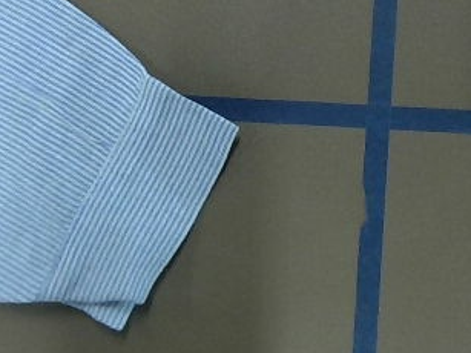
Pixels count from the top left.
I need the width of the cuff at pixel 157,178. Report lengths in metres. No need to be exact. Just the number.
0.04
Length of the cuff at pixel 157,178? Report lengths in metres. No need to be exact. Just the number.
0.10
